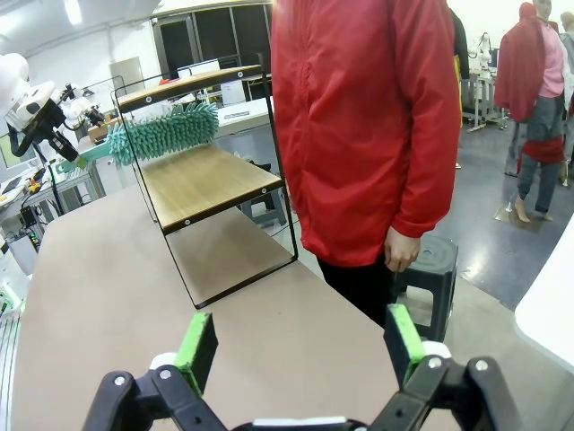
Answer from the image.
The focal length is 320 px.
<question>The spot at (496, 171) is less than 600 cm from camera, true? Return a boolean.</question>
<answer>true</answer>
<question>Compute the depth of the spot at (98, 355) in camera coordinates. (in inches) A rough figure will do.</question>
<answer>17</answer>
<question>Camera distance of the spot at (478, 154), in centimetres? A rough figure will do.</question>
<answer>287</answer>
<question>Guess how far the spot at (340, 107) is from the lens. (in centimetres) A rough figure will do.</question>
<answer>51</answer>
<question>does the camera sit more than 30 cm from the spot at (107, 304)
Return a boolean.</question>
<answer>true</answer>
